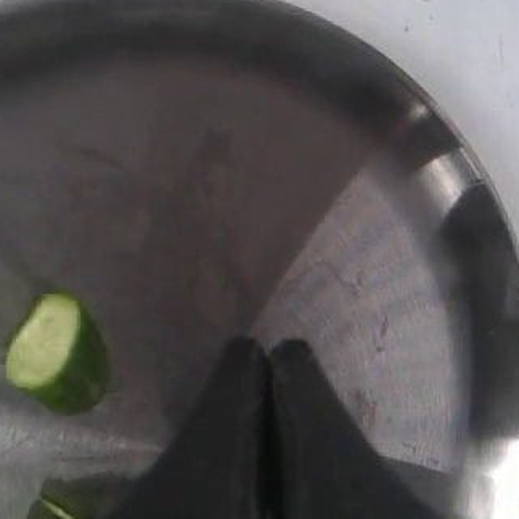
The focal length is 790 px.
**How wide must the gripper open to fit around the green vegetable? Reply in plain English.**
Side to side, the width of the green vegetable is about 1.1 inches.

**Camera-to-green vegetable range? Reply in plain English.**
Seen from the camera, the green vegetable lies at a depth of 7.7 inches.

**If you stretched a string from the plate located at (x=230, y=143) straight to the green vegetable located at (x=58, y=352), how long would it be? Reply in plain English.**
distance from the plate to the green vegetable is roughly 2.9 inches

